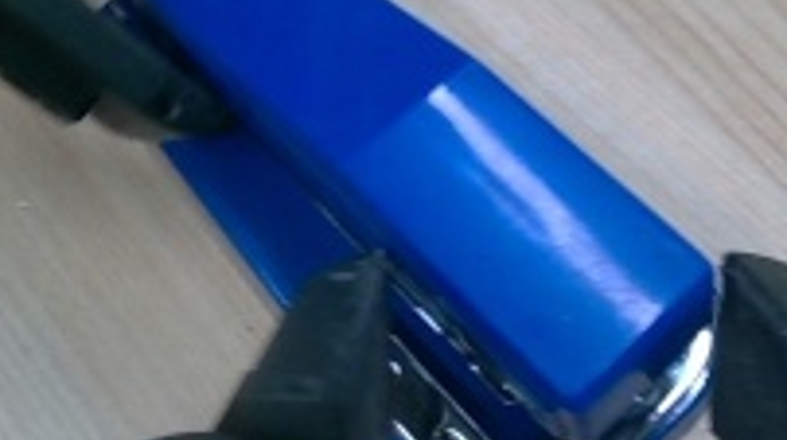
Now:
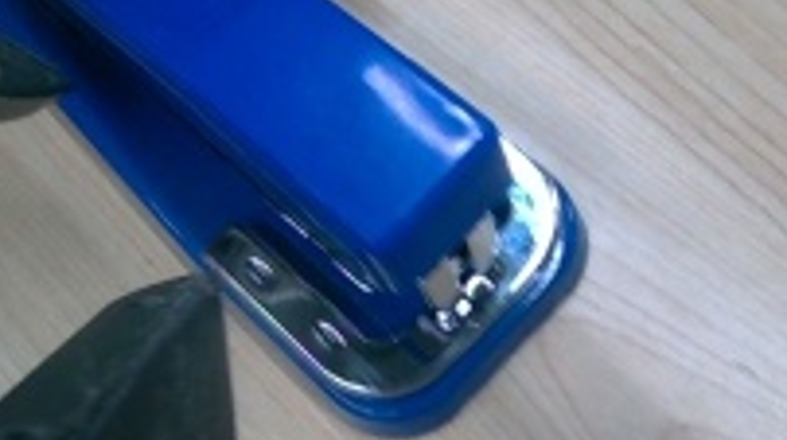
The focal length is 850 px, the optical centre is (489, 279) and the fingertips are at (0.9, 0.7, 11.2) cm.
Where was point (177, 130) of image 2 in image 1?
[301, 197]
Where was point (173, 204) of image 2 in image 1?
[282, 271]
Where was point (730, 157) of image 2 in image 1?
out of view
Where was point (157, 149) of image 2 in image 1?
[272, 211]
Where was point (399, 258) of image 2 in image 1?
[587, 410]
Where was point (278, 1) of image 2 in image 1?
[452, 90]
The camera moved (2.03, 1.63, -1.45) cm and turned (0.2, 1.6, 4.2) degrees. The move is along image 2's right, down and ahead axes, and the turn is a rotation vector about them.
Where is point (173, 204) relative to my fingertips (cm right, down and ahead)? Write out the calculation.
Same point in image 1: (282, 271)
Lens distortion: small
Without the rotation = (282, 271) rotated by (-0.2, -1.6, -4.2) degrees = (257, 290)
Shift in y = 290 - 204 = 86 px
Pixels from centre = 290 - 279 = 11 px
Depth = (focal length * move down - pixels from centre * move ahead) / shift = (850 * 1.63 - 11 * (-1.45)) / 86 = (1385.5 - (-15.95)) / 86 = 1401.45 / 86 = 16.3 cm
Right of the camera = (x - centre x) * depth / focal length = (173 - 489) * 16.3 / 850 = -6.1 cm
Down from the camera = (y - centre y) * depth / focal length = (204 - 279) * 16.3 / 850 = -1.4 cm
From the fingertips = (right, down, depth) - fingertips = (-6.1, -1.4, 16.3) - (0.9, 0.7, 11.2) = (-7.0, -2.1, 5.1) cm
Is that point where the fingertips would close? no
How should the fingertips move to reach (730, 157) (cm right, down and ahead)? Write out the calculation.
Same point in image 1: out of view, so can't triangulate
Estimated depth ~ 16.6 cm
Right of the camera = (x - centre x) * depth / focal length = (730 - 489) * 16.6 / 850 = 4.7 cm
Down from the camera = (y - centre y) * depth / focal length = (157 - 279) * 16.6 / 850 = -2.4 cm
From the fingertips = (right, down, depth) - fingertips = (4.7, -2.4, 16.6) - (0.9, 0.7, 11.2) = (3.8, -3.1, 5.4) cm
Is that point where the fingertips would close? no
